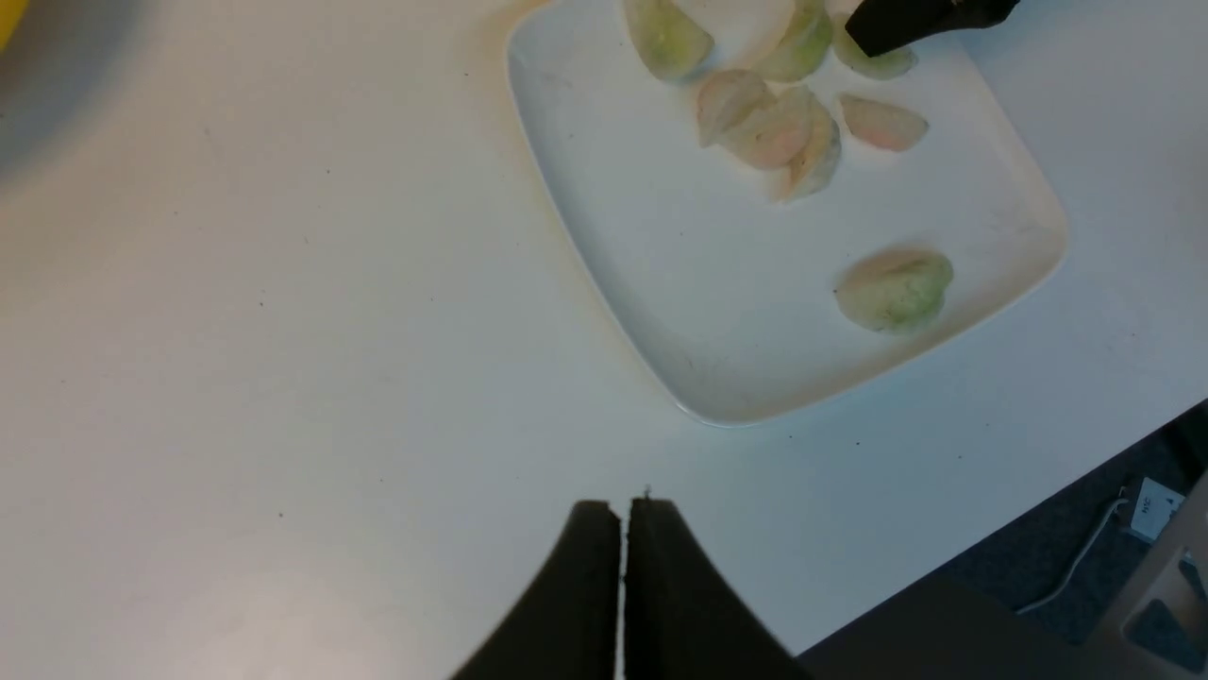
Side to side, the width of the pale green dumpling at (891, 298) is about 3cm.
